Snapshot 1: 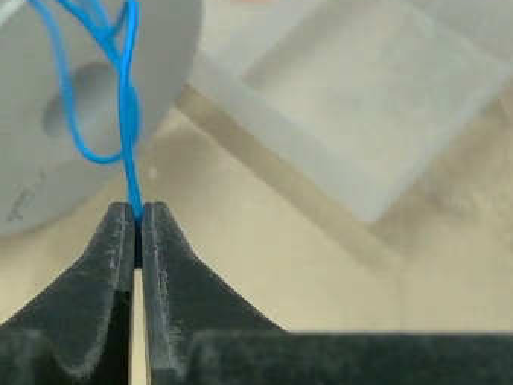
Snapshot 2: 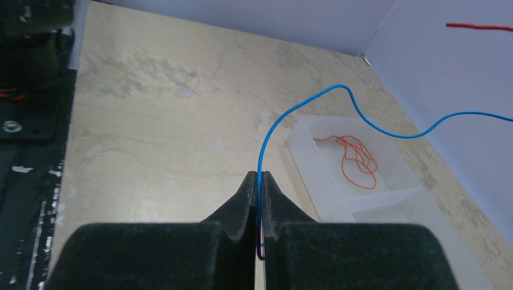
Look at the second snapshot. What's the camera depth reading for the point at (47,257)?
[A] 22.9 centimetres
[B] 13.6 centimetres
A
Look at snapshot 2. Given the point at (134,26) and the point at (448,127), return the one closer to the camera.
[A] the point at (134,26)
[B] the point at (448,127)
A
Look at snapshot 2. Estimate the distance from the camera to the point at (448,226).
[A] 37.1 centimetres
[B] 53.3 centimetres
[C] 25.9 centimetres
A
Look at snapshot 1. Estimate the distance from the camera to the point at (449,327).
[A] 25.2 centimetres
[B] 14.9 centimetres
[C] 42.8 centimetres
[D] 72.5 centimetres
C
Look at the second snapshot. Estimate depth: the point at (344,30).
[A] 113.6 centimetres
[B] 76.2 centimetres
B
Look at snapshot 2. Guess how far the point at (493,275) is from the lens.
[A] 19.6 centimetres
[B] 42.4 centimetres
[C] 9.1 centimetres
B
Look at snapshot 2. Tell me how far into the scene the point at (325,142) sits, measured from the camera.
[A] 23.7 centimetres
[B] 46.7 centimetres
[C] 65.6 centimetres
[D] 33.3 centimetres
B
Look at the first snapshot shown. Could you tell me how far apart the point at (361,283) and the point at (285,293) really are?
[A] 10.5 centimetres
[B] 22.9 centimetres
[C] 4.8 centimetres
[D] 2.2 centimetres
C
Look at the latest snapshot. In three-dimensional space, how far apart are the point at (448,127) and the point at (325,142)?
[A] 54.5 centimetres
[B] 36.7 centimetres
B
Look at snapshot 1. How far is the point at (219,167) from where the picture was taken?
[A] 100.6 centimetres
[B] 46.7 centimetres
B
